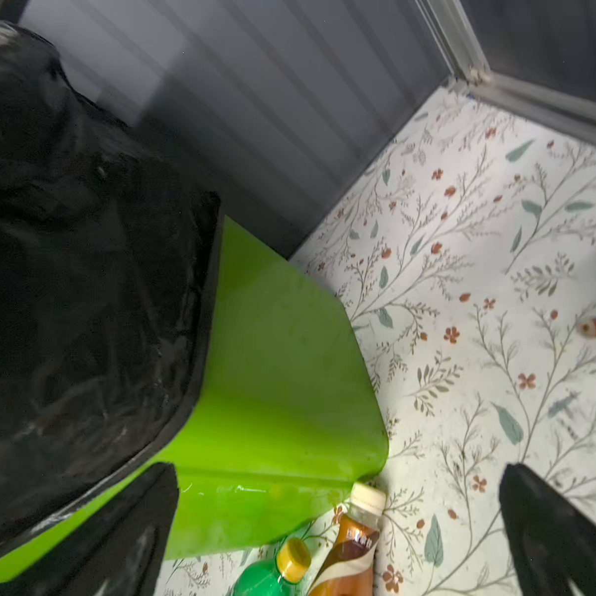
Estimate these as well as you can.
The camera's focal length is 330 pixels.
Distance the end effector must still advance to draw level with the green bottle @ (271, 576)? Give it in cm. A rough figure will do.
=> Approximately 11 cm.
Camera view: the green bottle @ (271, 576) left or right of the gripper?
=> For the green bottle @ (271, 576), it's left.
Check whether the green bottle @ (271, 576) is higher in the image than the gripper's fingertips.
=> No.
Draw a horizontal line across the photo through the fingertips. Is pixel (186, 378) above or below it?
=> Pixel (186, 378) appears above the fingertips in the photo.
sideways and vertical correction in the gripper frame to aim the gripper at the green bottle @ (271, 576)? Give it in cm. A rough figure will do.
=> Move the gripper 6 cm left and 28 cm down.
